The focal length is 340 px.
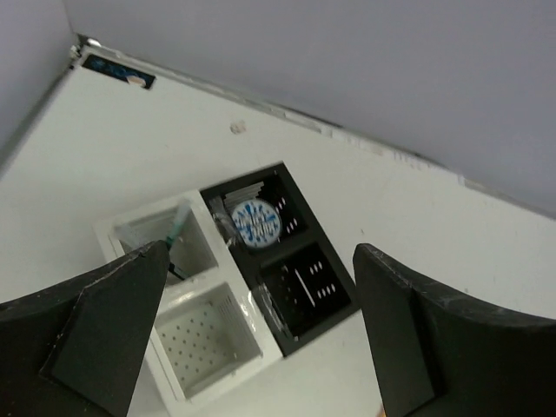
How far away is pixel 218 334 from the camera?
40.5cm

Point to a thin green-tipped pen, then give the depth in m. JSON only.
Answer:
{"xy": [174, 230], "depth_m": 0.343}

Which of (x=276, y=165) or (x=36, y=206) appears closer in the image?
(x=276, y=165)

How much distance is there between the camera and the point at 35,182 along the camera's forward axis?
1.437 ft

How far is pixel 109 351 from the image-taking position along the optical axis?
100 millimetres

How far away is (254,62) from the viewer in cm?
56.4

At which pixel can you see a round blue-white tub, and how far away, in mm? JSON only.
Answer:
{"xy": [254, 221], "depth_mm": 400}

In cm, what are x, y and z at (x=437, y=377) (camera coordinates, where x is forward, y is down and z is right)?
(7.4, 3.6, 3.6)

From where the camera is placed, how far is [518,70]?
1.610 ft

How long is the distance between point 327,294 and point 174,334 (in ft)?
0.596

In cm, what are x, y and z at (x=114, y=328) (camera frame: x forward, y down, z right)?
(10.3, 3.6, -4.8)

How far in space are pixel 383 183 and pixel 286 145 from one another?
0.190 meters

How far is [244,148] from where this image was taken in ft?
1.819

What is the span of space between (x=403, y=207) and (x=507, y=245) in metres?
0.229

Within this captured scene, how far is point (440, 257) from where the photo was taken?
0.580 metres

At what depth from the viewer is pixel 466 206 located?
65.2 centimetres

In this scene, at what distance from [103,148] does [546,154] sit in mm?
754

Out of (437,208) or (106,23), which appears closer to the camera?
(106,23)

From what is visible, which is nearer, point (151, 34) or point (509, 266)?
point (151, 34)
